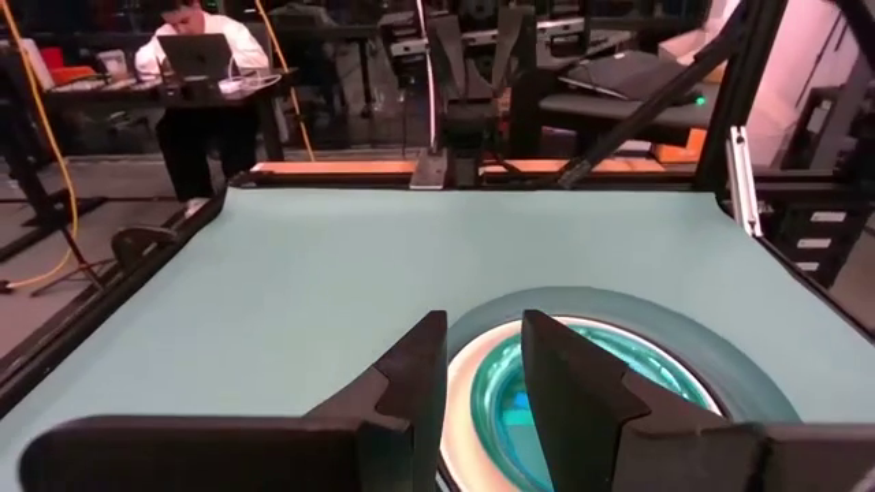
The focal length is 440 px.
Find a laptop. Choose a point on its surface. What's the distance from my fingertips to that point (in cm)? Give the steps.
Where the fingertips would meet: at (482, 327), depth ≈ 11.0 cm
Laptop: at (198, 52), depth ≈ 202.7 cm
Ahead = object depth - fingertip depth = 202.7 - 11.0 = 191.7 cm
Right of the fingertips ≈ -113.2 cm
Down from the fingertips ≈ -93.3 cm
Total distance = sqrt(ahead^2 + right^2 + down^2) = sqrt(191.7^2 + (-113.2)^2 + (-93.3)^2) = 241.4 cm
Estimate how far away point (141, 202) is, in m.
2.658
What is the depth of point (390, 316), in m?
0.455
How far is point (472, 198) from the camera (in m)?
0.665
